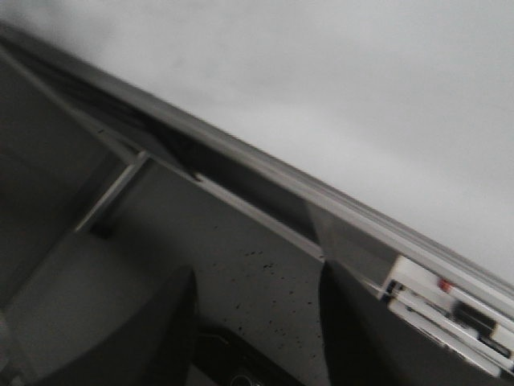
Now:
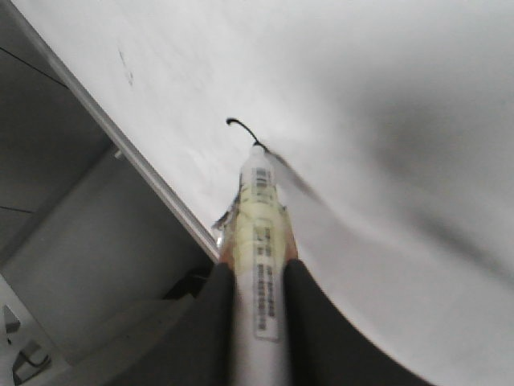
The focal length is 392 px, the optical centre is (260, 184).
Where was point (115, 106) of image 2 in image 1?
[99, 38]
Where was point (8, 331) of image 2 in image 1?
out of view
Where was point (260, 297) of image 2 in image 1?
out of view
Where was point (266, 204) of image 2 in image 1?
out of view
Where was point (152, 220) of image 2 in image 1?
[119, 295]
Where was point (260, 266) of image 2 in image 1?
out of view
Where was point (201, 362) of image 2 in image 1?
on the gripper
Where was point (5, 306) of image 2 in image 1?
out of view
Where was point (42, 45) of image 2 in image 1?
[29, 30]
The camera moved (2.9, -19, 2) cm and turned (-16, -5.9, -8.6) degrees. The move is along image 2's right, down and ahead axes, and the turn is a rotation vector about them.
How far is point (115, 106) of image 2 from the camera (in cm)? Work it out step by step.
Match in image 1: (99, 38)
Lens distortion: small
Corrected for the turn = (99, 38) rotated by (16, 5.9, 8.6) degrees = (157, -120)
Disparity in y = -120 - 106 = -226 px
Pixels from centre = -120 - 184 = -304 px
Depth = (focal length * move down - pixels from centre * move ahead) / disparity = (392 * (-19) - (-304) * 2) / (-226) = (-7448 - (-608)) / (-226) = -6840 / (-226) = 30.3 cm
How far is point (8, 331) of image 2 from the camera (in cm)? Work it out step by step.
Match in image 1: out of view, so can't triangulate
Estimated depth ~ 51.5 cm
